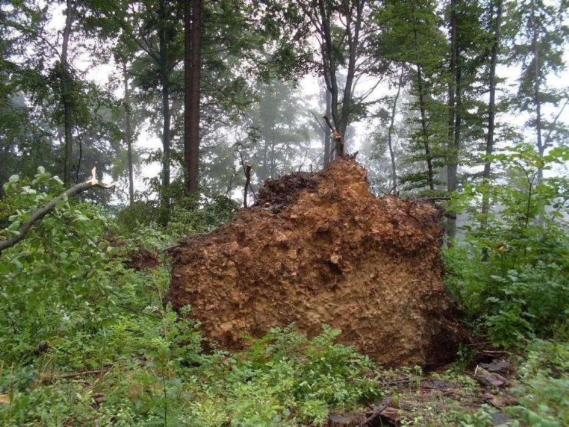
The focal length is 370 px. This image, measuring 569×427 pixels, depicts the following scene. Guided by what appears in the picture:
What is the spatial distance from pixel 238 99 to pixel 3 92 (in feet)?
25.7

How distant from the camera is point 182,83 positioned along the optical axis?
1689 cm

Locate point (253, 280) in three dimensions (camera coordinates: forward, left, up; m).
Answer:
(4.30, 0.36, -0.79)

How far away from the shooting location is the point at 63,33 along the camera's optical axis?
1170 centimetres

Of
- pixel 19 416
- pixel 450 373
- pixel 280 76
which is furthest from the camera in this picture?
pixel 280 76

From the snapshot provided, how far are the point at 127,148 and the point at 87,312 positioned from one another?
1146 inches

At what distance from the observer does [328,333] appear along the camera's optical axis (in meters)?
3.93

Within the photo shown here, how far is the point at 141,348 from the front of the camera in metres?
3.80

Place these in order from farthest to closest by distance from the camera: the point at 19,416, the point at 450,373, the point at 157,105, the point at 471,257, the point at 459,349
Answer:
1. the point at 157,105
2. the point at 471,257
3. the point at 459,349
4. the point at 450,373
5. the point at 19,416

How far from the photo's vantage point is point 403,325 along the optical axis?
15.6ft

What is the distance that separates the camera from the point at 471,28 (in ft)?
41.3

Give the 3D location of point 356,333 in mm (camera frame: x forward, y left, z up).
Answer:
(4504, -883, -1469)

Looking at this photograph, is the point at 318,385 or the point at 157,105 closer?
the point at 318,385

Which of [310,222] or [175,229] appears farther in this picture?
[175,229]

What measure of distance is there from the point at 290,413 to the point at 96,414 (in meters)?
1.47

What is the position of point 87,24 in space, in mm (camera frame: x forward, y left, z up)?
(12523, 6722, 6460)

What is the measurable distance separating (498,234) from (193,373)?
4322 millimetres

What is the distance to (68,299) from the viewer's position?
254 centimetres

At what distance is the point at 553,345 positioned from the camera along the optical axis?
3664 millimetres

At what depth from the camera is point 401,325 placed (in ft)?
15.5

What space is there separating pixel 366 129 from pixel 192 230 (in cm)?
1969

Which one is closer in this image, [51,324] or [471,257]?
[51,324]

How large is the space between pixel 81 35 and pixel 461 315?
48.2 ft
